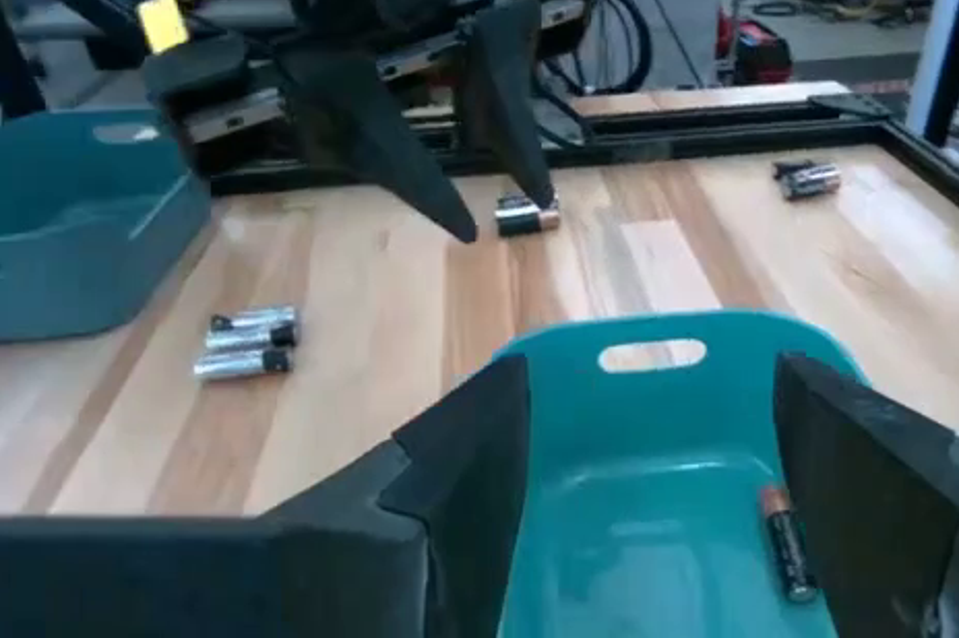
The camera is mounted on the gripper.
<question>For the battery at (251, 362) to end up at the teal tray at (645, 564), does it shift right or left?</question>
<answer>Right</answer>
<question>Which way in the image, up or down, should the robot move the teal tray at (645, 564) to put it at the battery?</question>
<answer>Up</answer>
